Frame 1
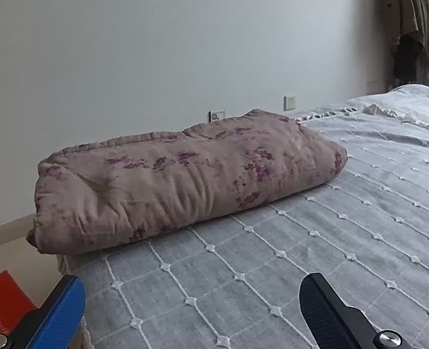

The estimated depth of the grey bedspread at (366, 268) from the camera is 36.0 cm.
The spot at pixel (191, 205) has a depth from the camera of 44.8 cm.
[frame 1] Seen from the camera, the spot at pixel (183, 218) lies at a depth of 44.5 cm.
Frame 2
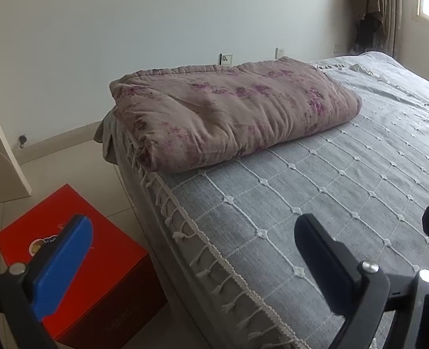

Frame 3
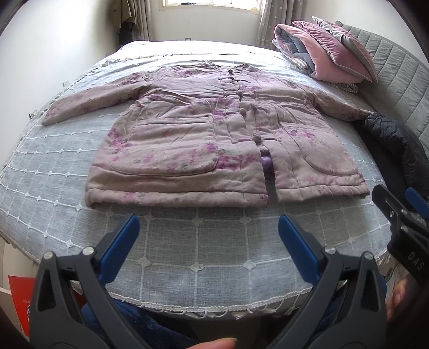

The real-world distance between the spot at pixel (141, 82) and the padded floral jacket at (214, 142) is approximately 37.6 cm.
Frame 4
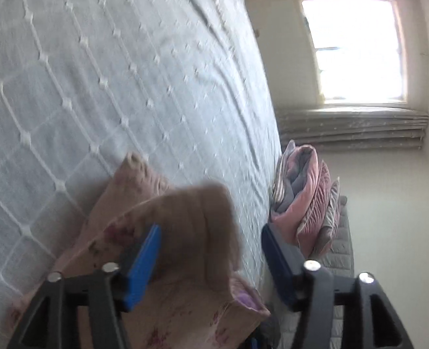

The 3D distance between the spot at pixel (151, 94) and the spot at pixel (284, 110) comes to 238.4 cm.
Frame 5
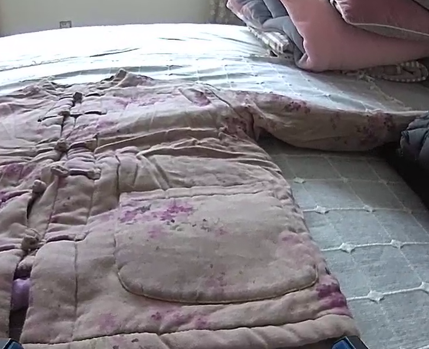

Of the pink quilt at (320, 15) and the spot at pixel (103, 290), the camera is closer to the spot at pixel (103, 290).
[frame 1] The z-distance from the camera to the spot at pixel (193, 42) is 136.7 cm.
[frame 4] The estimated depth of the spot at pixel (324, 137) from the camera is 238.4 cm.
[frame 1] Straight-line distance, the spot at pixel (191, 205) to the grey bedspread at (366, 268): 26.6 cm.
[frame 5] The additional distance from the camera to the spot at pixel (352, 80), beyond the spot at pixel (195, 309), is 77.3 cm.
